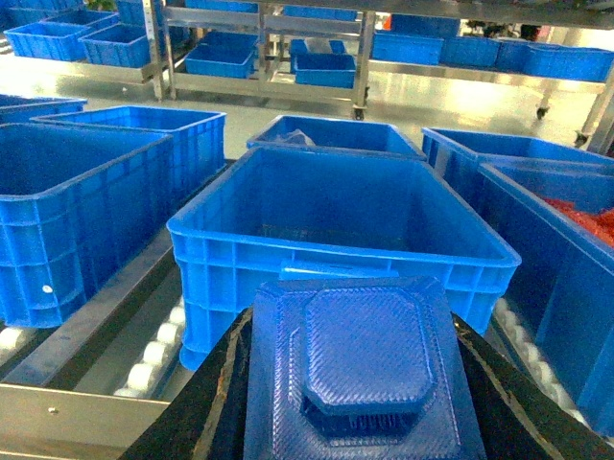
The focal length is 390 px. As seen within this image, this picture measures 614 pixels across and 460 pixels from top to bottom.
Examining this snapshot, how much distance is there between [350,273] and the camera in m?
0.339

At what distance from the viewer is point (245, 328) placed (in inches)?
3.04

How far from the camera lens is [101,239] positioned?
0.512 m

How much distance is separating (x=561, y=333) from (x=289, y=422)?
49.0 centimetres

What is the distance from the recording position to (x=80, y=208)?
1.506 feet

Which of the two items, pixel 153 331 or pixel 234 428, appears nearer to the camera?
pixel 234 428

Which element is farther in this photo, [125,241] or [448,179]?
[448,179]

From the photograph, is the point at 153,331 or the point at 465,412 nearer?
the point at 465,412

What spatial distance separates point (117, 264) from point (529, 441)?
0.594m

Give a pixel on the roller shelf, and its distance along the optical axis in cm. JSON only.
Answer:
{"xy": [158, 346], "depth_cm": 44.5}

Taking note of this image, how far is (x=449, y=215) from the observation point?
526 millimetres

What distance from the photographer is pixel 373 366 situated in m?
0.068

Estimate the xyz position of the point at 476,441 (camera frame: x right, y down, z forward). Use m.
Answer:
(0.029, 0.037, 0.070)

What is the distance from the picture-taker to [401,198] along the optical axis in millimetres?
750

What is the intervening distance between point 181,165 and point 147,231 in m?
0.233

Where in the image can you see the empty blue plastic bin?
(341, 216)

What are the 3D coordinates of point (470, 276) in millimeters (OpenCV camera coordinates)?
(137, 34, 344)

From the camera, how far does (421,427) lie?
0.067 meters

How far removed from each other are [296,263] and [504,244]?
20.6cm
